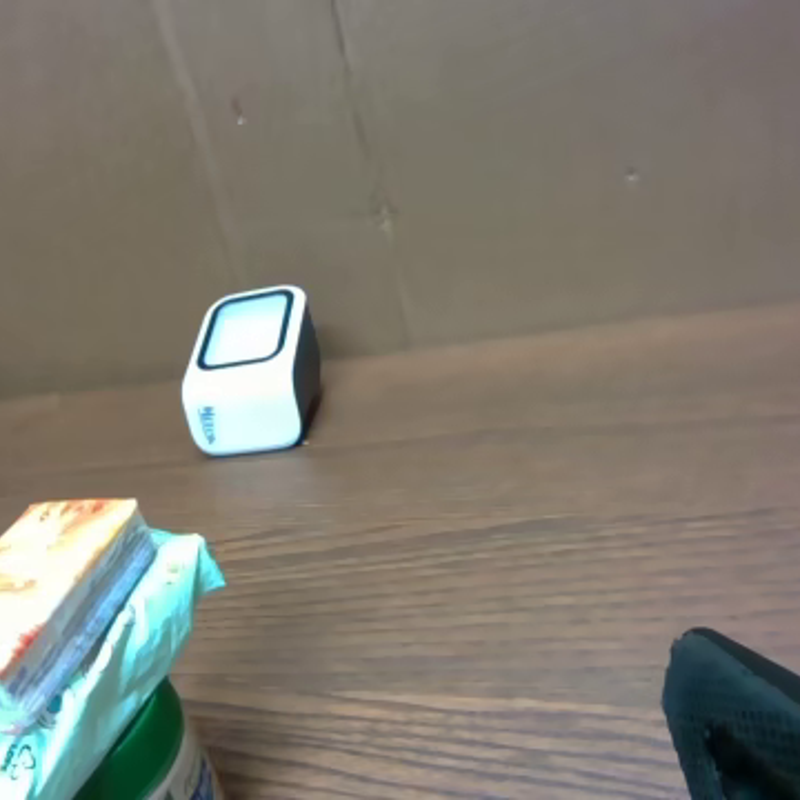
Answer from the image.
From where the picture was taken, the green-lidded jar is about 232 millimetres away.
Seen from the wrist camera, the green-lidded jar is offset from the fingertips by 55 millimetres left.
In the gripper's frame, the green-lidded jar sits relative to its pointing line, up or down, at 135 millimetres down.
